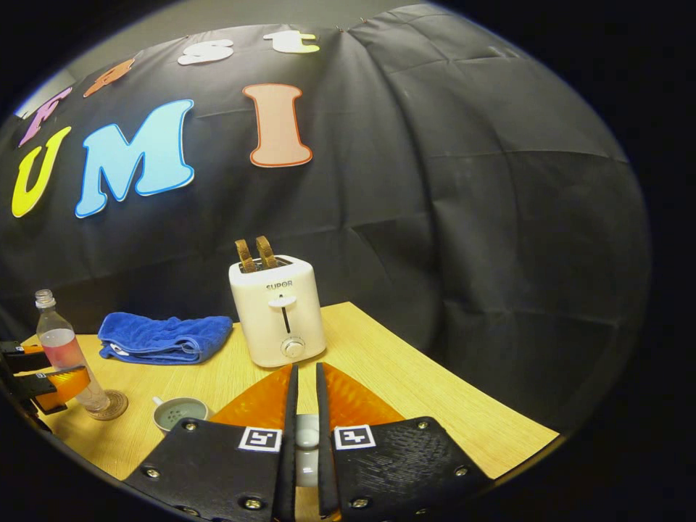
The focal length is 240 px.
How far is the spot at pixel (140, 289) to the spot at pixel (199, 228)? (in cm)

Roughly 22.7 centimetres.

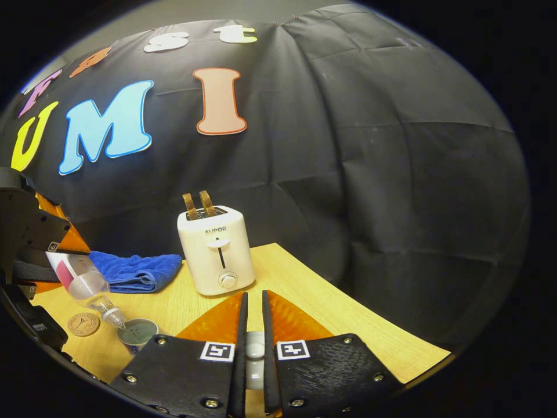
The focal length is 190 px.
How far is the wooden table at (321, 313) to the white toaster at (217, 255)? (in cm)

Roughly 20.7 centimetres.

